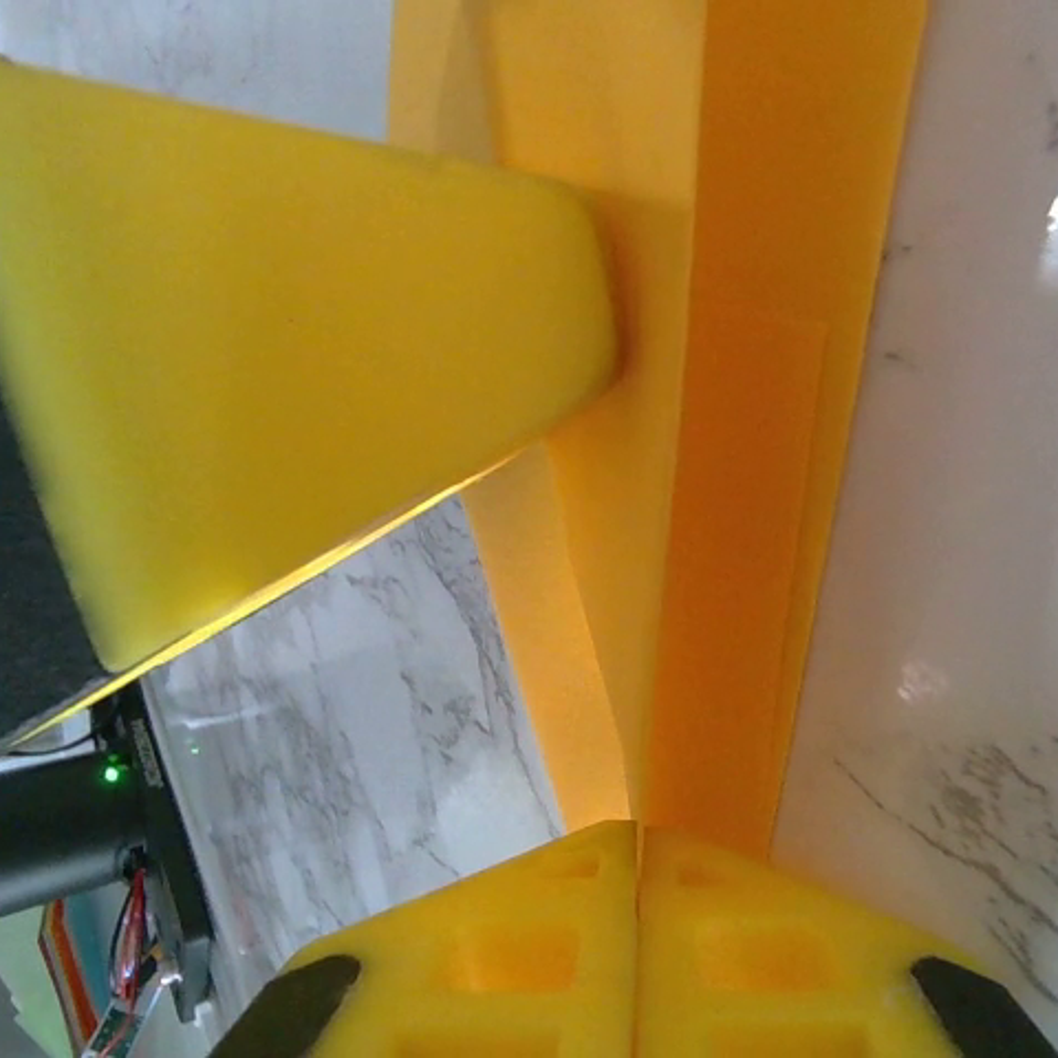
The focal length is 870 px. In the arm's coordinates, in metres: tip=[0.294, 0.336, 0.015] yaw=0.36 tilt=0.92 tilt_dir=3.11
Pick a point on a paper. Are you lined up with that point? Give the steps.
Paper: at (748, 441)
Going straight down, the gripper lands at: (686, 853)
Offset right in the picture ≈ 0.015 m
Offset up in the picture ≈ 0.047 m
Picture right, in the arm's axes = (cos(yaw), sin(yaw)) = (cos(0.36), sin(0.36)) = (0.936, 0.352)
Picture up, in the arm's axes = (-sin(yaw), cos(yaw)) = (-0.352, 0.936)
Move = offset right × picture right + offset up × picture up = 0.015 × (0.936, 0.352) + 0.047 × (-0.352, 0.936) = (-0.003, 0.049) m
Target = tip + move = (0.294, 0.336) + (-0.003, 0.049) = (0.291, 0.385) m
Distance to move = √((-0.003)² + 0.049²) = 0.049 m
Lined up (within 0.02 m)? 0.049 ≥ 0.02, so no
